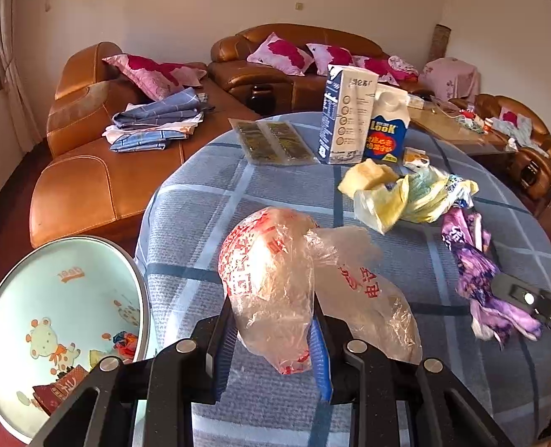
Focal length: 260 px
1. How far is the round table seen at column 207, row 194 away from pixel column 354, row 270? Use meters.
About 0.181 meters
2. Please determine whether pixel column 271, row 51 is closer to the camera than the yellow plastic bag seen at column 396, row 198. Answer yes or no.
No
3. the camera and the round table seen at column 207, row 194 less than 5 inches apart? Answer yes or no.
No
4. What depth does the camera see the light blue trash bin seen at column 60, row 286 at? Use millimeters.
About 227 millimeters
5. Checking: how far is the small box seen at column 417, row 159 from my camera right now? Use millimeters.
About 331 millimeters
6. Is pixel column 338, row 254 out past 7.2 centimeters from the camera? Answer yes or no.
Yes
